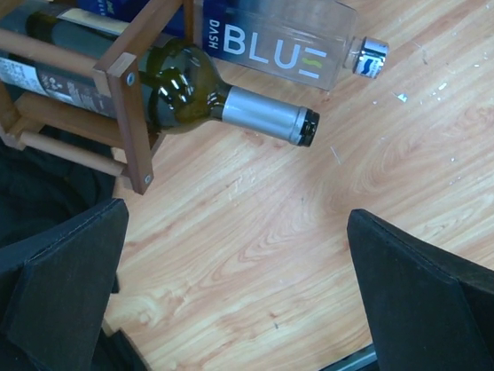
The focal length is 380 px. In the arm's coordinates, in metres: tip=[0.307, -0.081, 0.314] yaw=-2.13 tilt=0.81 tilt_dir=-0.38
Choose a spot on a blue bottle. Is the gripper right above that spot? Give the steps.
Blue bottle: at (278, 29)
Going straight down, the gripper lands at: (288, 158)
Error right in the picture ≈ -0.003 m
Error up in the picture ≈ 0.117 m
Picture right, in the arm's axes = (cos(yaw), sin(yaw)) = (cos(-2.13), sin(-2.13)) = (-0.531, -0.848)
Picture up, in the arm's axes = (-sin(yaw), cos(yaw)) = (0.848, -0.531)
Move = error right × picture right + error up × picture up = -0.003 × (-0.531, -0.848) + 0.117 × (0.848, -0.531) = (0.101, -0.060) m
Goal = tip + move = (0.307, -0.081) + (0.101, -0.060) = (0.408, -0.141) m
Distance to move = √(0.101² + (-0.060)²) = 0.117 m
Lined up (within 0.02 m)? 0.117 ≥ 0.02, so no
